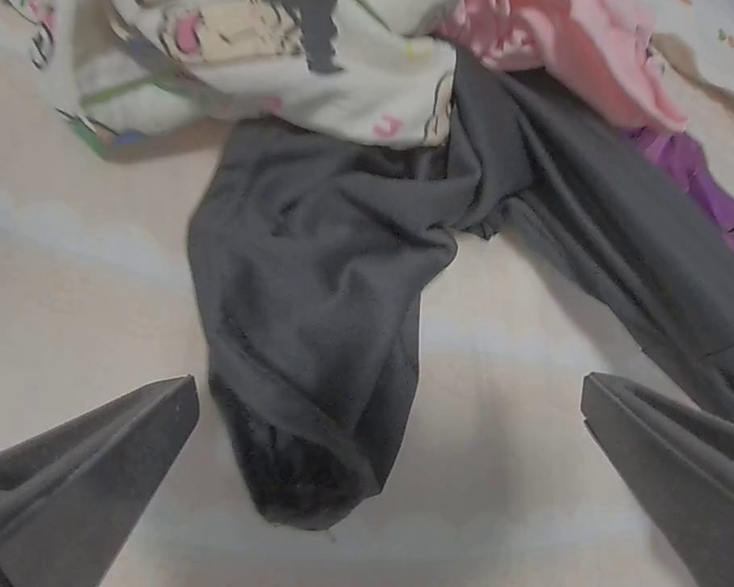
Question: What is the depth value of pixel (x=135, y=88), in mm? Just the number.
Answer: 117

Question: Please estimate how far pixel (x=381, y=263) lies from pixel (x=260, y=458). Answer in mm. Just the number.
Answer: 74

Question: If I'm looking through this camera, how far away is pixel (x=224, y=455), in mm? Just the number.
Answer: 126

Question: Estimate, in the real 3D scene, the distance from pixel (x=135, y=88) to pixel (x=574, y=540). Answer in mm. Just the number.
Answer: 236

Question: Find the distance between pixel (x=402, y=411) and pixel (x=205, y=529). Answer in mm. Just the number.
Answer: 73

